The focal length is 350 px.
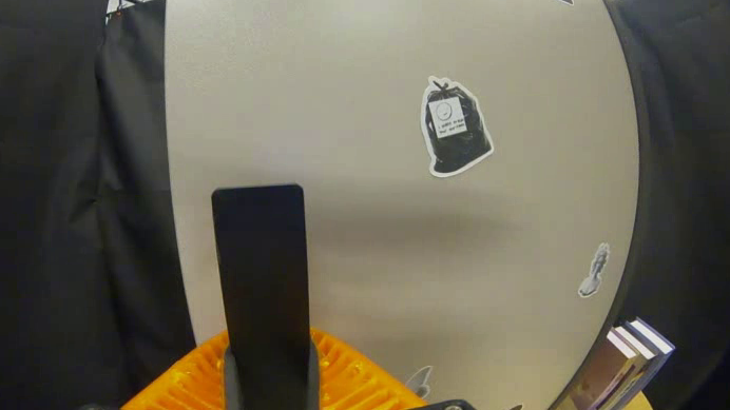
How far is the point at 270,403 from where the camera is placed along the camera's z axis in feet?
0.380

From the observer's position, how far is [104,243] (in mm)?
796

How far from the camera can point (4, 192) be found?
0.514 m

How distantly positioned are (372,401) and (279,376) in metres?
0.045

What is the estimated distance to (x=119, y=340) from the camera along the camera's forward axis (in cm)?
80.4

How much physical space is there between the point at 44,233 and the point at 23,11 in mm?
793

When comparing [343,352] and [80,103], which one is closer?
[343,352]

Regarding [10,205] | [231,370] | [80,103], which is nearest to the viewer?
[231,370]

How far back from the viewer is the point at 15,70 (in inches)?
19.48

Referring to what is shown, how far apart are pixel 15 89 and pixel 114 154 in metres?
0.397

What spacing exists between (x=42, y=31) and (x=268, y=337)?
1.173 meters

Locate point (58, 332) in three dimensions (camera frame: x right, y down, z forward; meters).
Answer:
(-0.814, 0.447, 0.619)

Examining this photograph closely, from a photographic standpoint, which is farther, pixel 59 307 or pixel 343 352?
pixel 59 307

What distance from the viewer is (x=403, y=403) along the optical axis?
3.49 inches

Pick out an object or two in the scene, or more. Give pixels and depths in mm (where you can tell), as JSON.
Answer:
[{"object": "black-and-white sticker", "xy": [455, 129]}, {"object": "cabinet door", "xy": [356, 57]}, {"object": "black handle", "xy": [261, 297], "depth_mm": 112}]

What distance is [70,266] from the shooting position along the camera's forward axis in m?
0.692

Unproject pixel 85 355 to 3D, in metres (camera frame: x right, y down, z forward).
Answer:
(-0.776, 0.550, 0.681)

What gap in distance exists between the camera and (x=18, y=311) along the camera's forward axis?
0.516 m
